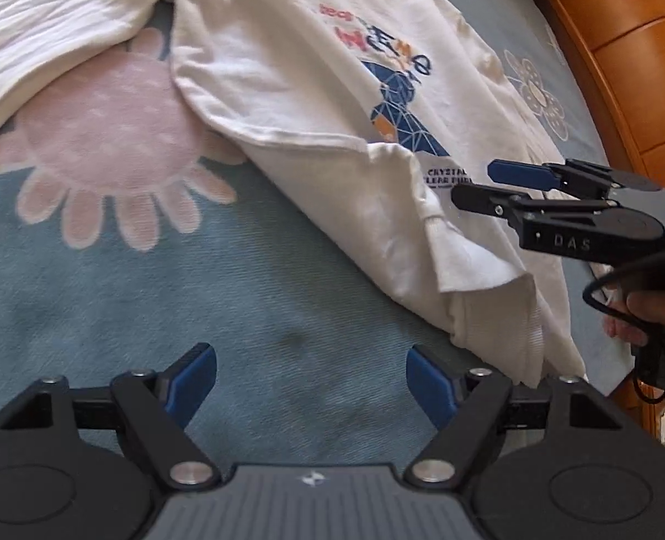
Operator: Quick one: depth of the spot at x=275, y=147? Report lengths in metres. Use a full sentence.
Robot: The spot at x=275, y=147 lies at roughly 0.189 m from the camera.
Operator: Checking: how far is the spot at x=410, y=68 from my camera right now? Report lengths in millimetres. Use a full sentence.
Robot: The estimated depth of the spot at x=410, y=68 from the camera is 315 mm.
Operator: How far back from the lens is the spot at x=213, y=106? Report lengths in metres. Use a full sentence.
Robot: The distance from the camera to the spot at x=213, y=106 is 0.190 m.
